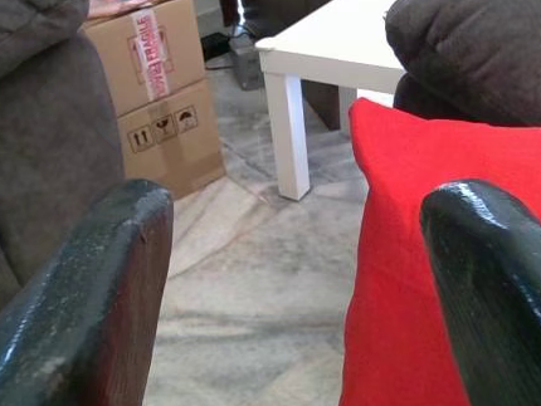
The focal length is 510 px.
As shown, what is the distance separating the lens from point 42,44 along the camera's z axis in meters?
0.585

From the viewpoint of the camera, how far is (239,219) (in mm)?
1007

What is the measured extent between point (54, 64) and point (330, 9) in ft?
1.731

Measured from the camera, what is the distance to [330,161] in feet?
3.673

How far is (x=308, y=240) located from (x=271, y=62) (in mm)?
329

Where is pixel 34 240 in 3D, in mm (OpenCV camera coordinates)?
(-331, 53, 713)

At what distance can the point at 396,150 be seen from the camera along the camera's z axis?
326mm

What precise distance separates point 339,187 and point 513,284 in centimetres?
98.7

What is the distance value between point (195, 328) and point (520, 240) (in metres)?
0.787

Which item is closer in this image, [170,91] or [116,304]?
[116,304]

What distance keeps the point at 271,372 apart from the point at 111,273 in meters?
0.728

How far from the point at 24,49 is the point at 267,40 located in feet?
1.360

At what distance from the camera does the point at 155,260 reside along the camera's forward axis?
0.089 meters

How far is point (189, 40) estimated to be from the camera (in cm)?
93.7

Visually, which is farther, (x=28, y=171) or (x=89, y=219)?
(x=28, y=171)

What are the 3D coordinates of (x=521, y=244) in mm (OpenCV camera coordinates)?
(36, 6, 73)

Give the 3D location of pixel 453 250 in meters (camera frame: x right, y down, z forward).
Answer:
(0.031, 0.008, 0.088)

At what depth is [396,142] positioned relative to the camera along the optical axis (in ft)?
1.083

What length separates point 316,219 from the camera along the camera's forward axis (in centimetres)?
98.8

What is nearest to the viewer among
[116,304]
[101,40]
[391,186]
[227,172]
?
[116,304]

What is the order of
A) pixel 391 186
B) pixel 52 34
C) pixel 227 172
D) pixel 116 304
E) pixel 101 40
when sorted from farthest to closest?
pixel 227 172, pixel 101 40, pixel 52 34, pixel 391 186, pixel 116 304

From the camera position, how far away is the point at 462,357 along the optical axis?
8.7 cm
